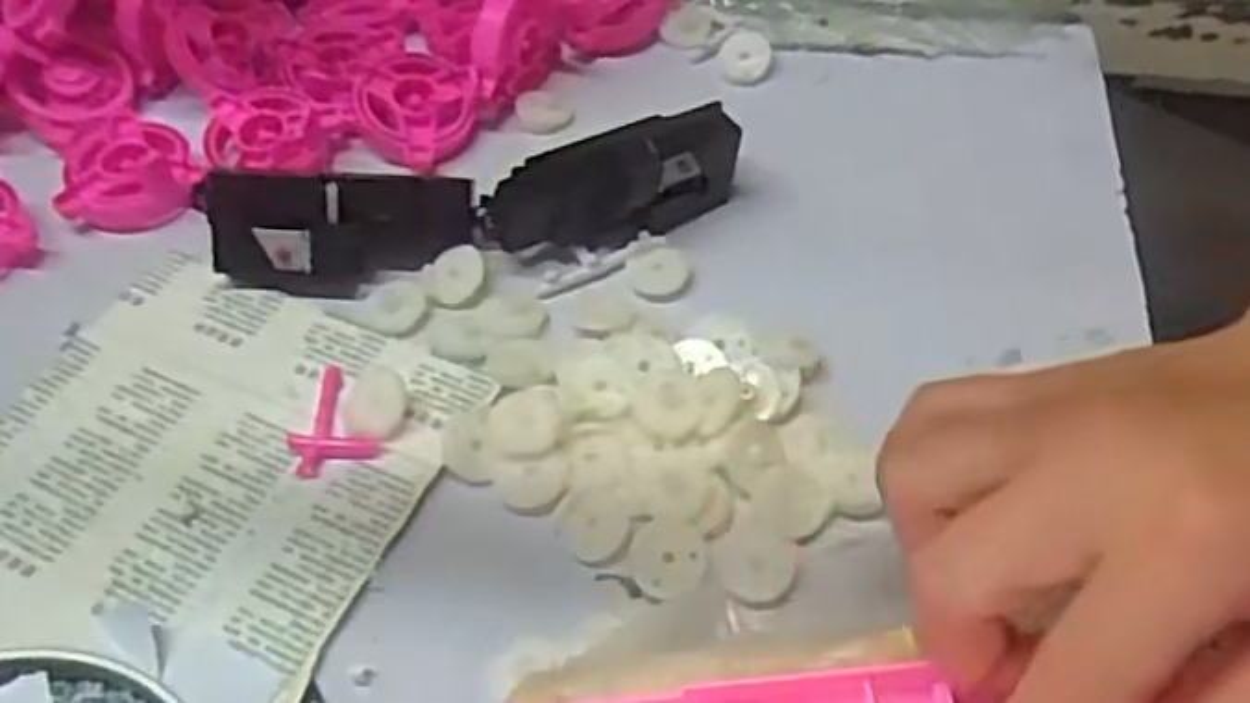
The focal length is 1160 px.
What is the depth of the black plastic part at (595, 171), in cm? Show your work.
Edges: (480, 224), (742, 135)
Real size ≈ 10.2 cm
Size in the image = √((742 - 480)² + (224 - 135)²) = 277 px
Depth = focal length × real size / size in the image = 1160 × 10.2 / 277 = 42.7 cm
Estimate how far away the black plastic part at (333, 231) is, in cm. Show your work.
Edges: (211, 232), (473, 239)
Real size ≈ 9.5 cm
Size in the image = √((473 - 211)² + (239 - 232)²) = 262 px
Depth = focal length × real size / size in the image = 1160 × 9.5 / 262 = 42.1 cm
